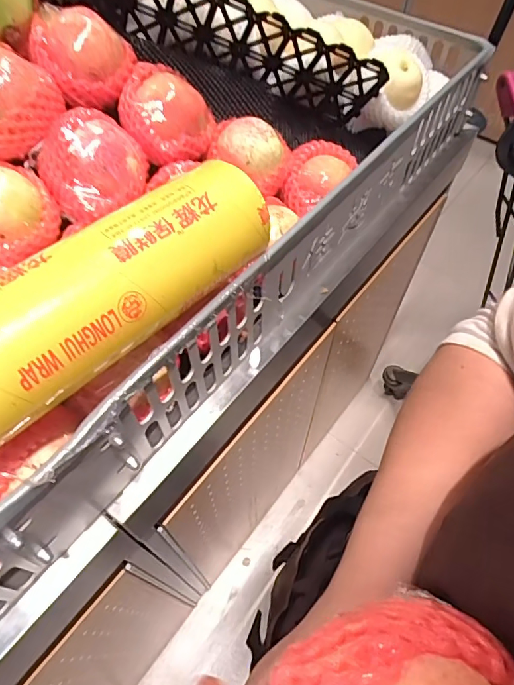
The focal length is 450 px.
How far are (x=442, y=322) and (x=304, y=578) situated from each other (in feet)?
4.80

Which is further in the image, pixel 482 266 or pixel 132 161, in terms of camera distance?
pixel 482 266

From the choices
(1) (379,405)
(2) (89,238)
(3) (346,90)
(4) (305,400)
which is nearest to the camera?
(2) (89,238)

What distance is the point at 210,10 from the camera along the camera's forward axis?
0.48m

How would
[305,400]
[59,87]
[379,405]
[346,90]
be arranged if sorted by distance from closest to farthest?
[59,87]
[346,90]
[305,400]
[379,405]

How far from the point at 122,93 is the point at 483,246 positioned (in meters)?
1.69

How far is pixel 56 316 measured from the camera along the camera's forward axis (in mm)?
291

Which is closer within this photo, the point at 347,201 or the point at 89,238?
the point at 89,238

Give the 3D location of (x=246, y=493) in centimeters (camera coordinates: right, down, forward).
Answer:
(-2.9, 42.3, 127.3)

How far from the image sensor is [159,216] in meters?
0.34

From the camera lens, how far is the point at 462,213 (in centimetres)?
185.0

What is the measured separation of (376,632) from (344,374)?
1.24 m

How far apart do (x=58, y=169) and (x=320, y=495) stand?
1101 millimetres

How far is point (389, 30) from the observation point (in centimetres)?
68.5

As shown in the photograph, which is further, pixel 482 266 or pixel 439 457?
pixel 482 266

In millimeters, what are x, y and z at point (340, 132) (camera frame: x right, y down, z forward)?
(118, -298, 645)

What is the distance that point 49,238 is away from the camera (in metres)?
0.42

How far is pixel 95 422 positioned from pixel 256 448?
1.01m

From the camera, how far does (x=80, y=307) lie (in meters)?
0.30

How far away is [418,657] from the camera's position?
152 mm

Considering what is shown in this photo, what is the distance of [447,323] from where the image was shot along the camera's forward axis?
1.66 metres

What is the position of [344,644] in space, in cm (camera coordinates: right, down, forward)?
(3.0, 10.3, 15.5)

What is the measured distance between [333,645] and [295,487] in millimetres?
1192
